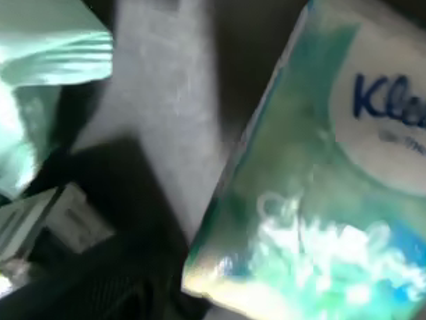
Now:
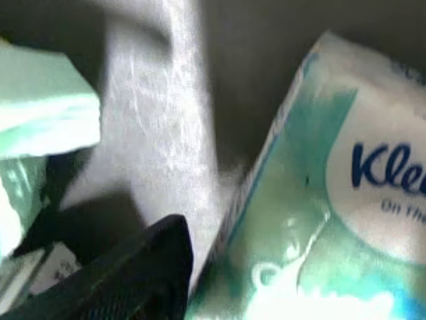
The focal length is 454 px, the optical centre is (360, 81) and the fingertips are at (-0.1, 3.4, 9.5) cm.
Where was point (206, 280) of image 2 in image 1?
[214, 214]
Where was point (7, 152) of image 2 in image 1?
[23, 82]
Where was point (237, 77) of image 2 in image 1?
[242, 24]
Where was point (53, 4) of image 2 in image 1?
out of view
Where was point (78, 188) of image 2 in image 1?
[88, 133]
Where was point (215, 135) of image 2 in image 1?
[220, 81]
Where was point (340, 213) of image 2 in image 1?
[341, 143]
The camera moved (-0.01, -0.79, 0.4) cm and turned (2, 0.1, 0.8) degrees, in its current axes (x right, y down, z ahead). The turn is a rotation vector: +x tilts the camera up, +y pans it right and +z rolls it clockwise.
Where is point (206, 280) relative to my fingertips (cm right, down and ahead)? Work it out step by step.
Same point in image 1: (214, 214)
Lens distortion: small
Without the rotation = (214, 214) rotated by (-2, -0.1, -0.8) degrees = (214, 234)
Disparity in y = 234 - 280 = -46 px
Pixels from centre = 234 - 81 = 153 px
Depth = (focal length * move down - pixels from centre * move ahead) / disparity = (454 * (-0.79) - 153 * 0.4) / (-46) = (-358.66 - 61.2) / (-46) = -419.86 / (-46) = 9.1 cm
Right of the camera = (x - centre x) * depth / focal length = (206 - 360) * 9.1 / 454 = -3.1 cm
Down from the camera = (y - centre y) * depth / focal length = (280 - 81) * 9.1 / 454 = 4.0 cm
From the fingertips = (right, down, depth) - fingertips = (-3.1, 4.0, 9.1) - (-0.1, 3.4, 9.5) = (-3.0, 0.6, -0.4) cm
Between the fingers? maybe
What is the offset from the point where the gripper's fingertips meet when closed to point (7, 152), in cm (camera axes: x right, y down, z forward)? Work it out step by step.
Same point in image 1: (23, 82)
Lens distortion: small
Without the rotation = (23, 82) rotated by (-2, -0.1, -0.8) degrees = (22, 103)
Disparity in y = 103 - 152 = -49 px
Pixels from centre = 103 - 81 = 22 px
Depth = (focal length * move down - pixels from centre * move ahead) / disparity = (454 * (-0.79) - 22 * 0.4) / (-49) = (-358.66 - 8.8) / (-49) = -367.46 / (-49) = 7.5 cm
Right of the camera = (x - centre x) * depth / focal length = (7 - 360) * 7.5 / 454 = -5.8 cm
Down from the camera = (y - centre y) * depth / focal length = (152 - 81) * 7.5 / 454 = 1.2 cm
From the fingertips = (right, down, depth) - fingertips = (-5.8, 1.2, 7.5) - (-0.1, 3.4, 9.5) = (-5.7, -2.2, -2.0) cm
Between the fingers? no
